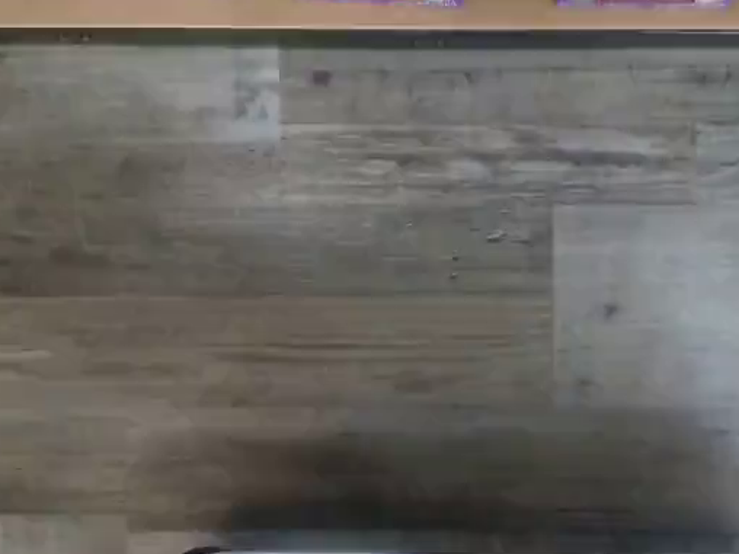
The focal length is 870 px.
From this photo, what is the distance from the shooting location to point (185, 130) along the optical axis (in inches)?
32.00

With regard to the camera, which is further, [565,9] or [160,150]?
[160,150]

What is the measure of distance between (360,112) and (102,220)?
10.00 inches

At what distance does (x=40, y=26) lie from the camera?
75.0 centimetres

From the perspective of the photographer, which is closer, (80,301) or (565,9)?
(565,9)

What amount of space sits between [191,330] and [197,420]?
0.082m

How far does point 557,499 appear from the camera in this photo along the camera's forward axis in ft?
2.557

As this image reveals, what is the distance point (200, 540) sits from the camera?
79.9 centimetres

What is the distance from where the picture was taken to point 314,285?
0.801 metres

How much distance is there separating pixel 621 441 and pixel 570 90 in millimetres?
319

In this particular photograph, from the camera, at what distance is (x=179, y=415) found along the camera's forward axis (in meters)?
0.805

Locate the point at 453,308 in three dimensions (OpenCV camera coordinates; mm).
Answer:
(76, 29, 792)

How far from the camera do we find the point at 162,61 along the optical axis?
2.678 feet

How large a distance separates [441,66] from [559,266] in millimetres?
210

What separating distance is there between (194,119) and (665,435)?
513mm

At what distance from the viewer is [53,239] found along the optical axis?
81.8 centimetres

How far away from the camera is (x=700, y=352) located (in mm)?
776

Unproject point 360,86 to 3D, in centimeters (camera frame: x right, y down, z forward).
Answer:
(-0.8, -17.2, 80.4)

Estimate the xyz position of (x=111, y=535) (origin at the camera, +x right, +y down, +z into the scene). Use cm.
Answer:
(-23.5, 23.6, 80.4)

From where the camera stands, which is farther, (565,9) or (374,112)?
(374,112)

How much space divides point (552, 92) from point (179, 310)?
15.40 inches
